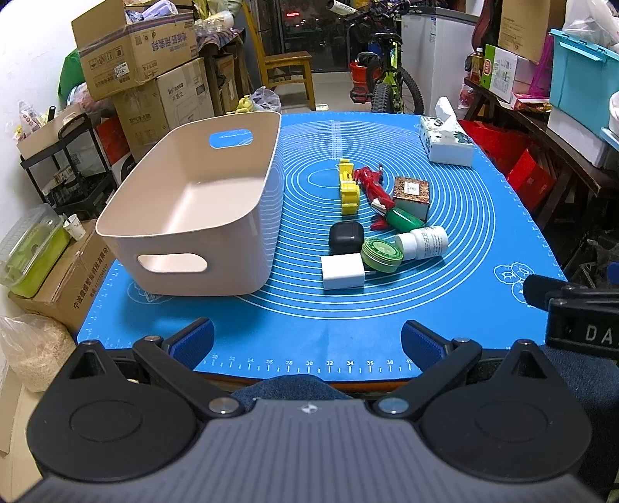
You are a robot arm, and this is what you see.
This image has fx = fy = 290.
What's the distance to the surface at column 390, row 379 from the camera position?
24.4 centimetres.
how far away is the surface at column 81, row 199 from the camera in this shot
84.7 centimetres.
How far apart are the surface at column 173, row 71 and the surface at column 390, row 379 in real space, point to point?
115.9 centimetres.
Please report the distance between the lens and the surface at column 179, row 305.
31.8 centimetres.
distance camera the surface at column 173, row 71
83.8 centimetres.
